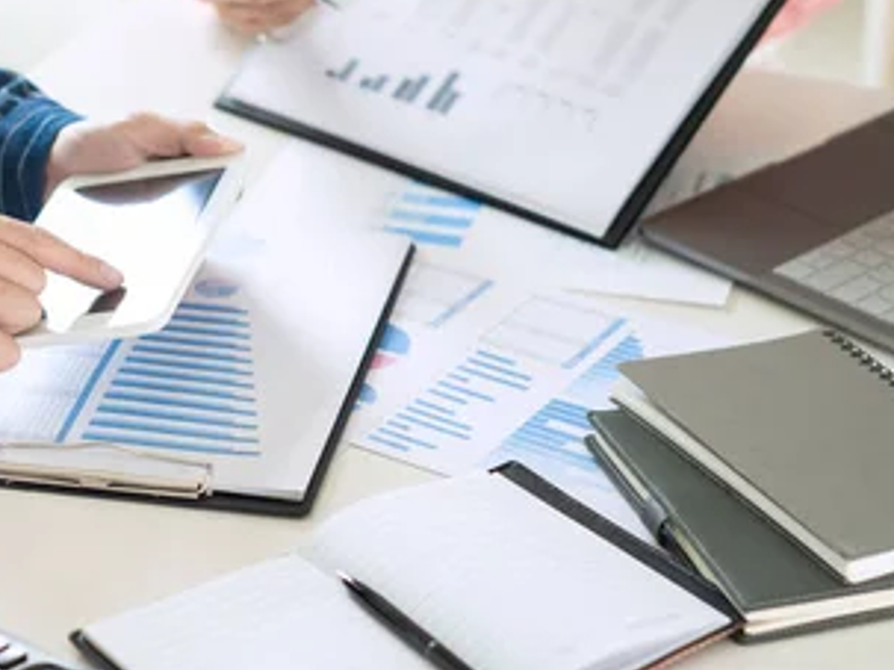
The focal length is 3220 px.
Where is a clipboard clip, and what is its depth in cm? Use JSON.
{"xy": [98, 470], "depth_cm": 174.3}
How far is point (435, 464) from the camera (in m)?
1.77
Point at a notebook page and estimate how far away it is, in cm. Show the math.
Position in the image: (511, 585)
Endpoints: (331, 520), (709, 633)
Span in pixels = sqrt((709 - 331)^2 + (633 - 520)^2) = 395 px
True span ≈ 19.9 cm
Distance = focal length * true span / span in pixels = 3220 * 19.9 / 395 = 162.2 cm
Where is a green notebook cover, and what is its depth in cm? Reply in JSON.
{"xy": [762, 544], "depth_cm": 166.3}
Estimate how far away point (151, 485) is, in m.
1.74
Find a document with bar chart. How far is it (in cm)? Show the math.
Position in the image: (517, 45)
Endpoints: (240, 69), (759, 33)
Span in pixels = sqrt((759 - 240)^2 + (69 - 33)^2) = 520 px
True span ≈ 34.2 cm
Distance = focal length * true span / span in pixels = 3220 * 34.2 / 520 = 211.8 cm
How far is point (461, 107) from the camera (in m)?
2.12
